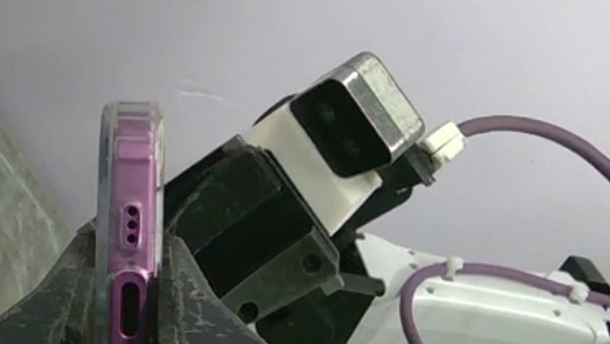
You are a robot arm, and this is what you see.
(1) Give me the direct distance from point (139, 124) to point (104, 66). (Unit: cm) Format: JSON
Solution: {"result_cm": 71.1}
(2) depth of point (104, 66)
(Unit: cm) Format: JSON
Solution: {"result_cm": 79.7}
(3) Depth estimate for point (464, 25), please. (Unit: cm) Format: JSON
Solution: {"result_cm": 78.3}
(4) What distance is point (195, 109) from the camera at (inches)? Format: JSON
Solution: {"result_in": 31.8}
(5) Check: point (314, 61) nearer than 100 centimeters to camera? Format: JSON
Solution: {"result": true}
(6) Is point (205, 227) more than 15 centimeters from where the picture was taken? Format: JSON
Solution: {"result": true}
